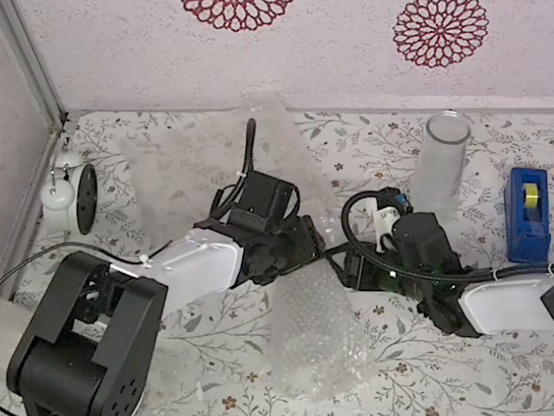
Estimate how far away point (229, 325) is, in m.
0.962
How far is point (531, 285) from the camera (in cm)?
63.9
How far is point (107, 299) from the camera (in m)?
0.554
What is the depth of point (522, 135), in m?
1.209
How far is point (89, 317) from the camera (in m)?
0.551
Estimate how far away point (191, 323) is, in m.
0.959
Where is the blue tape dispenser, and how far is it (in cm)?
(529, 224), 101.1 cm
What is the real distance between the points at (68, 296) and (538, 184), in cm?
76.8
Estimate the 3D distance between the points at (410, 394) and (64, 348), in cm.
52.6
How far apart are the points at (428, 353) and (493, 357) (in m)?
0.093
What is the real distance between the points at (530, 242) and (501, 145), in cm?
25.9
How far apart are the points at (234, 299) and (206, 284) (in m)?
0.354
